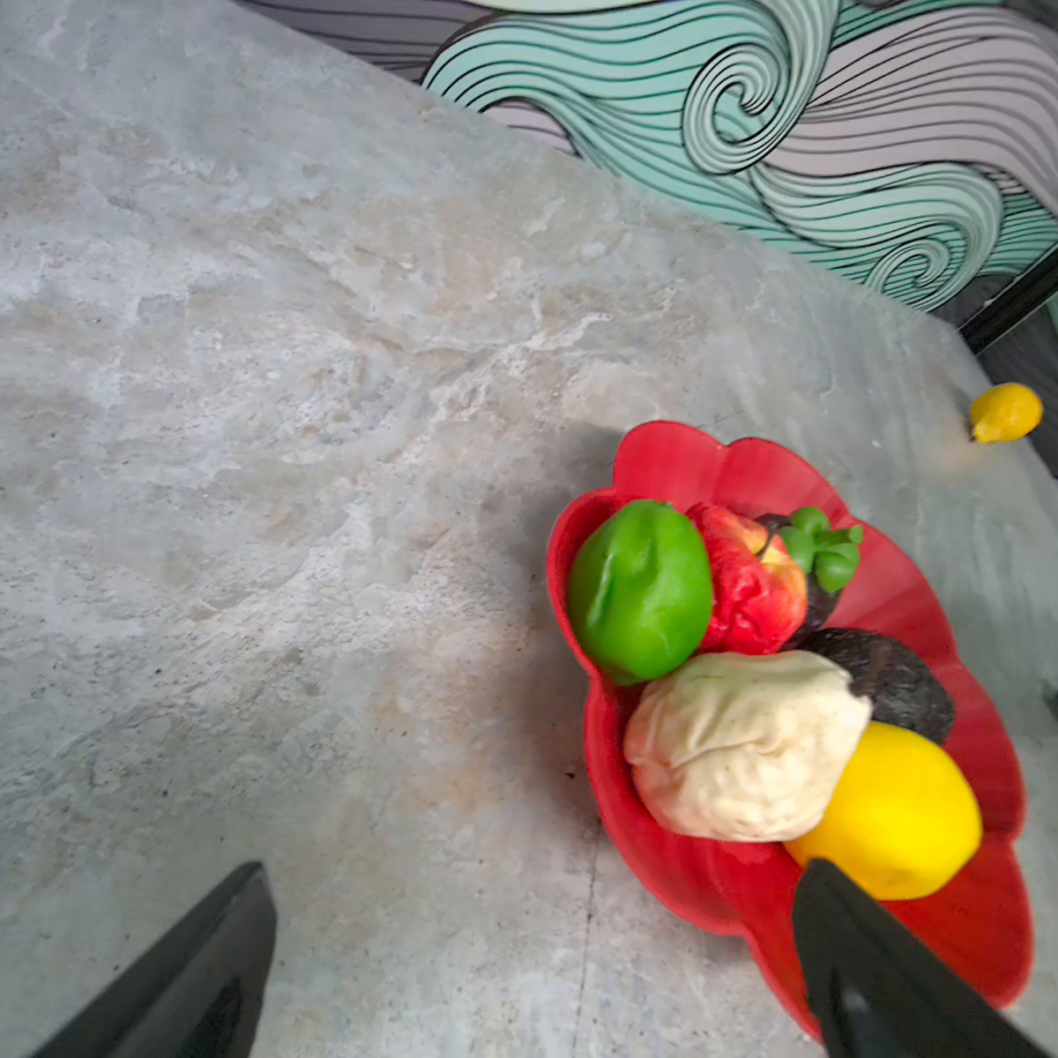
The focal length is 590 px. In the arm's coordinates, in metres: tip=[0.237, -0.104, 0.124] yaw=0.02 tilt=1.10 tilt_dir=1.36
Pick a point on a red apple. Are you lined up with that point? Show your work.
Red apple: at (760, 604)
Where the gripper would land, going straight down: (365, 929)
Offset right in the picture ≈ 0.129 m
Offset up in the picture ≈ 0.102 m
Picture right, in the arm's axes = (cos(yaw), sin(yaw)) = (cos(0.02), sin(0.02)) = (1.000, 0.020)
Picture up, in the arm's axes = (-sin(yaw), cos(yaw)) = (-0.020, 1.000)
Move = offset right · picture right + offset up · picture up = 0.129 · (1.000, 0.020) + 0.102 · (-0.020, 1.000) = (0.127, 0.105) m
Target = tip + move = (0.237, -0.104) + (0.127, 0.105) = (0.364, 0.001) m
Distance to move = √(0.127² + 0.105²) = 0.165 m
Lined up (within 0.02 m)? 0.165 ≥ 0.02, so no
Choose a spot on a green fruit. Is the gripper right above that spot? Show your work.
Green fruit: at (643, 563)
Where the gripper would land, going straight down: (365, 929)
Offset right in the picture ≈ 0.070 m
Offset up in the picture ≈ 0.103 m
Picture right, in the arm's axes = (cos(yaw), sin(yaw)) = (cos(0.02), sin(0.02)) = (1.000, 0.020)
Picture up, in the arm's axes = (-sin(yaw), cos(yaw)) = (-0.020, 1.000)
Move = offset right · picture right + offset up · picture up = 0.070 · (1.000, 0.020) + 0.103 · (-0.020, 1.000) = (0.068, 0.104) m
Target = tip + move = (0.237, -0.104) + (0.068, 0.104) = (0.305, 0.000) m
Distance to move = √(0.068² + 0.104²) = 0.124 m
Lined up (within 0.02 m)? 0.124 ≥ 0.02, so no
